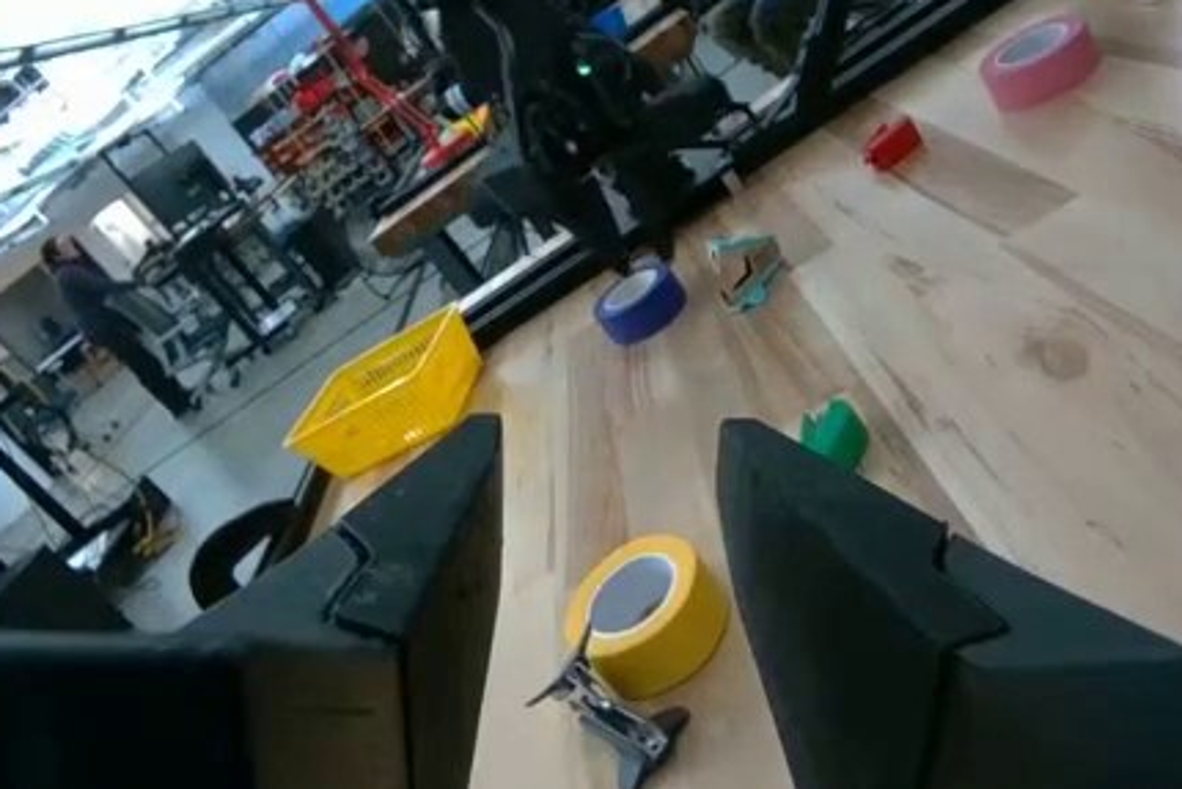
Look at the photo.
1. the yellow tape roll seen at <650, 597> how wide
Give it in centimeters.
5.5 cm
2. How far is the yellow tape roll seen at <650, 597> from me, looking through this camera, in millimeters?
350 mm
